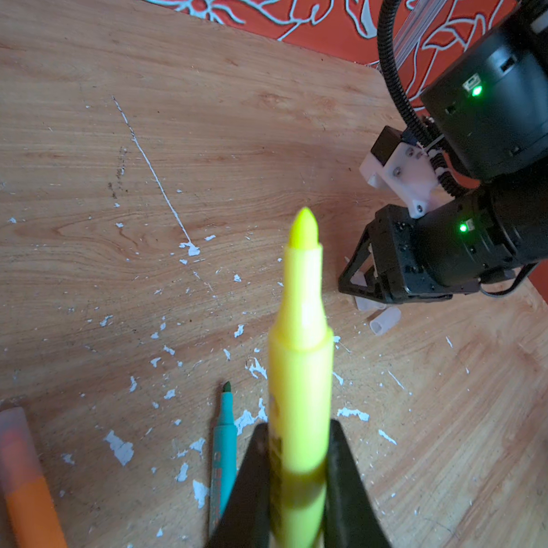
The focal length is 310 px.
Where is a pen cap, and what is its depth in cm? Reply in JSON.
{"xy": [8, 436], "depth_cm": 15.2}
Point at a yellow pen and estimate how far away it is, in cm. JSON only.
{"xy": [288, 459], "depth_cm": 6.3}
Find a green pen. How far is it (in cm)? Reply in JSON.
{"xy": [224, 430], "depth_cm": 19.6}
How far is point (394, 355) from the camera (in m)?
0.306
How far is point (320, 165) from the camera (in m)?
0.412
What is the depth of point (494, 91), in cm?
15.1
